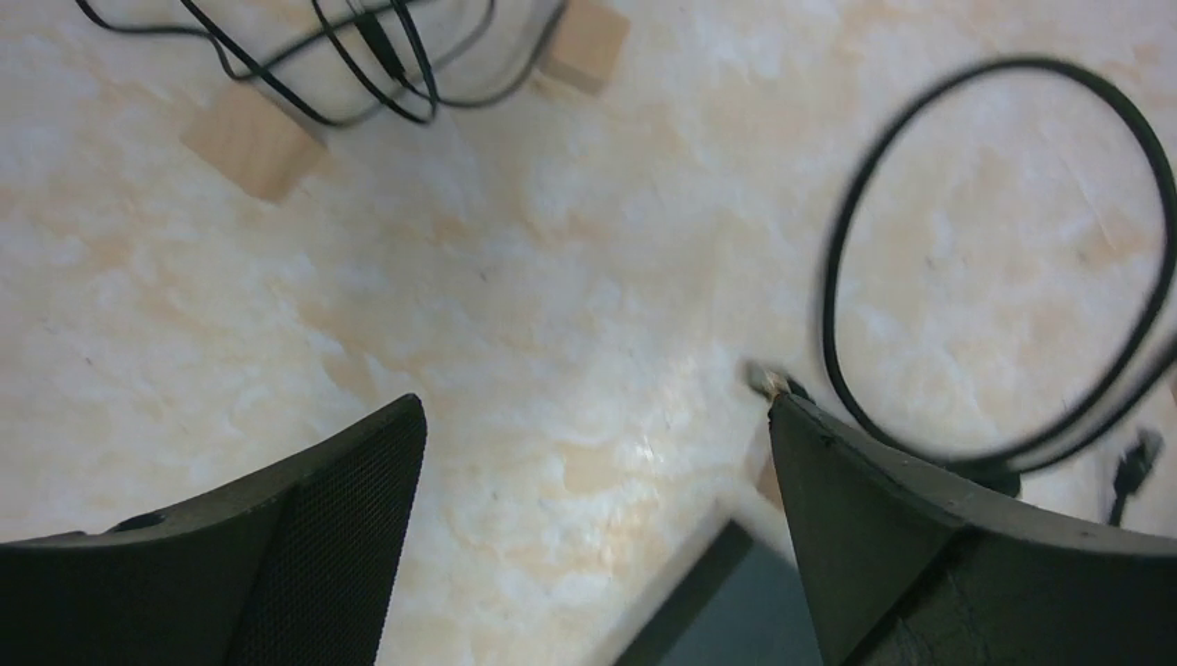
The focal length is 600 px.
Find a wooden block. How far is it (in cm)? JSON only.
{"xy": [243, 135], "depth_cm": 20.2}
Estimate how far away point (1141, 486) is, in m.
0.335
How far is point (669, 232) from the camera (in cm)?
27.3
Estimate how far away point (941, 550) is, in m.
0.075
